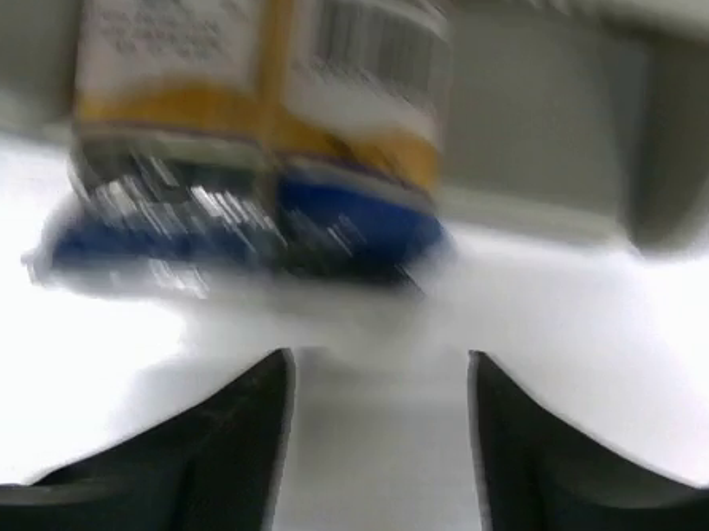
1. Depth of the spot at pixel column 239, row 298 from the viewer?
16.7 cm.
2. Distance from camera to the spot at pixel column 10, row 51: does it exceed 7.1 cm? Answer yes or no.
Yes.
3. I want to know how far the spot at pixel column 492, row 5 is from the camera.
17.7 cm.
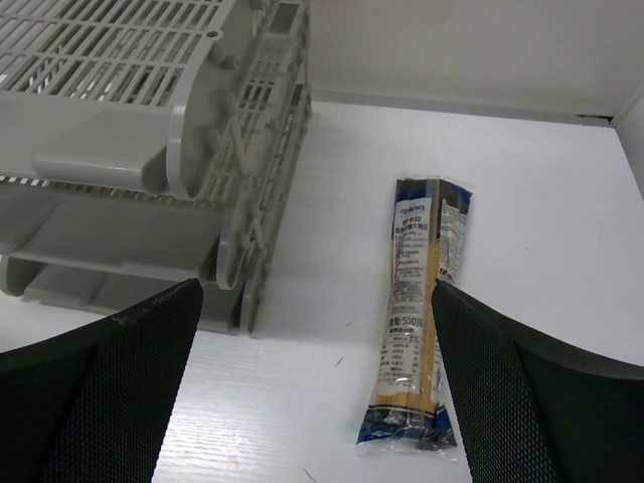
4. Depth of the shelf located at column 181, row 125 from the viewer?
17.4 cm.
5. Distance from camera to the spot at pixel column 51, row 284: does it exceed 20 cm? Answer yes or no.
Yes.
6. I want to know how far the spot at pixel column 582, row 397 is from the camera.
6.0 cm.
